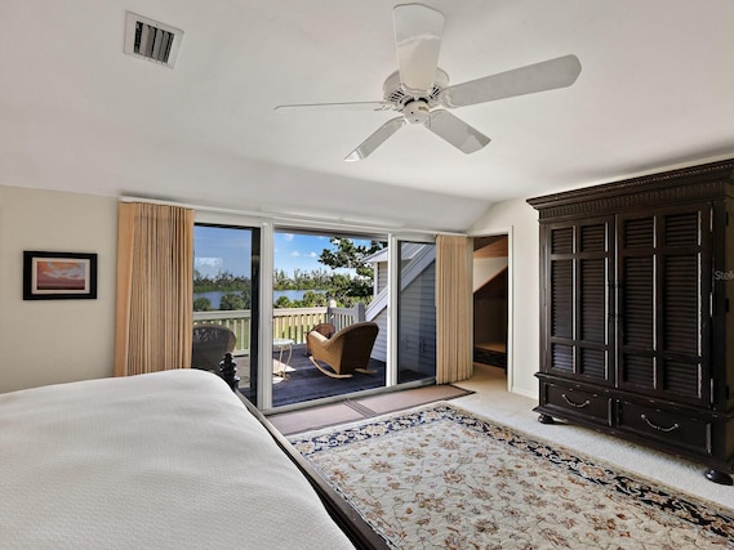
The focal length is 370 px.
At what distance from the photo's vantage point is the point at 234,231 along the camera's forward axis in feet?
11.8

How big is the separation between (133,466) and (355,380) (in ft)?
13.7

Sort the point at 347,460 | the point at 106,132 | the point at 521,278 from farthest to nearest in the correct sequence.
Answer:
the point at 521,278 → the point at 347,460 → the point at 106,132

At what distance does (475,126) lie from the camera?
2.46 meters

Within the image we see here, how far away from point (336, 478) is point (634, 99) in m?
2.95

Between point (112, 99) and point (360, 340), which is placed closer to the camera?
point (112, 99)

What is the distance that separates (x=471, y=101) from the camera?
160 centimetres

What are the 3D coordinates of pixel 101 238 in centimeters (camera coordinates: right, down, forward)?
(-217, -29, 292)

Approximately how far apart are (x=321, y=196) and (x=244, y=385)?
2077 millimetres

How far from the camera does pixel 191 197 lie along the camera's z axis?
10.6 feet

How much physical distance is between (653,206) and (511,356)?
7.71ft

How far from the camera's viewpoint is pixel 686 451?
9.18ft

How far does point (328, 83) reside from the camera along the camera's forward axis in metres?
1.86

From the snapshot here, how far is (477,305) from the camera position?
632cm

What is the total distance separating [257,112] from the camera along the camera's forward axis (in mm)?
2162

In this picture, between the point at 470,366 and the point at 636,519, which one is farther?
the point at 470,366

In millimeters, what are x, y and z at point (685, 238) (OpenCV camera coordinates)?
(2358, -268, 2862)

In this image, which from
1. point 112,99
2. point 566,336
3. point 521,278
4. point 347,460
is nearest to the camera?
point 112,99

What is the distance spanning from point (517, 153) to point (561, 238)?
41.6 inches

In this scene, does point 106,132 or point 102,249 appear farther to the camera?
point 102,249

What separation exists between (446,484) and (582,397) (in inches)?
65.3

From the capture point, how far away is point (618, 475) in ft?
8.84

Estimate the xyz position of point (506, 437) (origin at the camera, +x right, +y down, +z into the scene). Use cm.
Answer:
(121, 142, 330)
